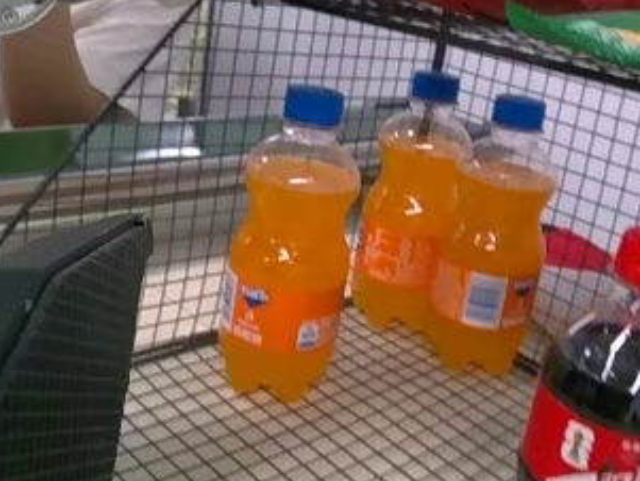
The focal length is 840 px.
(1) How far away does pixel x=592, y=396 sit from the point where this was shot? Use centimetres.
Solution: Roughly 28.0 centimetres from the viewpoint.
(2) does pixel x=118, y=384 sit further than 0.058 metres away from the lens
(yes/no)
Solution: yes
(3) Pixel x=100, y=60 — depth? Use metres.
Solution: 0.967 metres or so.
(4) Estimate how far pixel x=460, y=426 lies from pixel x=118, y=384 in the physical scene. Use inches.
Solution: Best guess: 14.5 inches.
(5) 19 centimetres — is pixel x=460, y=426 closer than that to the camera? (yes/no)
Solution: no
